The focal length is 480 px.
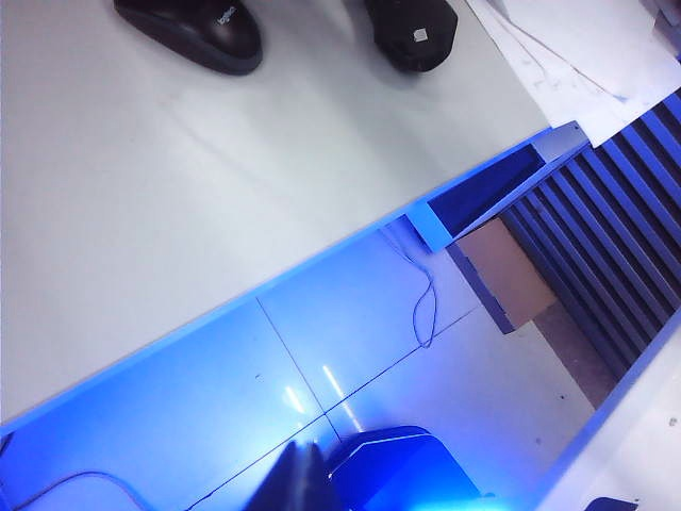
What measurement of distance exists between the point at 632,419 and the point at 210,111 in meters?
0.39

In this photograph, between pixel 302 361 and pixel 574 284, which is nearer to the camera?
pixel 302 361

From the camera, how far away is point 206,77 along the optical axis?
0.36 metres

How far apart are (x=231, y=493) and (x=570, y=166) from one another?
3.374ft

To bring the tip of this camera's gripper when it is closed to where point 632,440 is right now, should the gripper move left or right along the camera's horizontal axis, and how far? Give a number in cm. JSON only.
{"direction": "right", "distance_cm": 21.7}

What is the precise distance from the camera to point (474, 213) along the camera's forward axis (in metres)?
1.09

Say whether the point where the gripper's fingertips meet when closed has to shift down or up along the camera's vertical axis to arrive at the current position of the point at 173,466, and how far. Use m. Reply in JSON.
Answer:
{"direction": "down", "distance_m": 0.361}

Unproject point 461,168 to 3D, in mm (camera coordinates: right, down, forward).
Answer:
(95, -75, 410)

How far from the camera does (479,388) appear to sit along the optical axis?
46.72 inches

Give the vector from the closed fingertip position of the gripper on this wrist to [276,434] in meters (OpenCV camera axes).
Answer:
(-0.143, 0.331, 0.908)

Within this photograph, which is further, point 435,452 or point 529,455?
point 529,455

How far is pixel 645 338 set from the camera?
1.20m

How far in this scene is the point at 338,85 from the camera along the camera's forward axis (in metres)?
0.40

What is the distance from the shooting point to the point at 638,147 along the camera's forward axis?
3.285 feet

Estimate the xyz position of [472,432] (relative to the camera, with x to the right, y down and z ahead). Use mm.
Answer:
(290, 413, 1139)

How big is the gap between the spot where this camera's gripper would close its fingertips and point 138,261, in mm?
243

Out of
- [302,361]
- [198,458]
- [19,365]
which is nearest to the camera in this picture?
[19,365]

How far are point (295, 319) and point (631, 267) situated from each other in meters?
0.80

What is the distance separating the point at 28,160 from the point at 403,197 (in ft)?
0.84

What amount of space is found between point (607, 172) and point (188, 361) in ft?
3.26

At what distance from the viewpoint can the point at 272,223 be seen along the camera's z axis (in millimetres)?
339

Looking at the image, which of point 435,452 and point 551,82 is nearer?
point 551,82

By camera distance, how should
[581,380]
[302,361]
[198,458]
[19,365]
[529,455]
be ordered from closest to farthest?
[19,365]
[198,458]
[302,361]
[529,455]
[581,380]

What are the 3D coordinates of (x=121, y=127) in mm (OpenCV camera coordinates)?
(-154, -88, 329)

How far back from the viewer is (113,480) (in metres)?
0.88

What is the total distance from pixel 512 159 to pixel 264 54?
0.66 m

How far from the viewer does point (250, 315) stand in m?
1.08
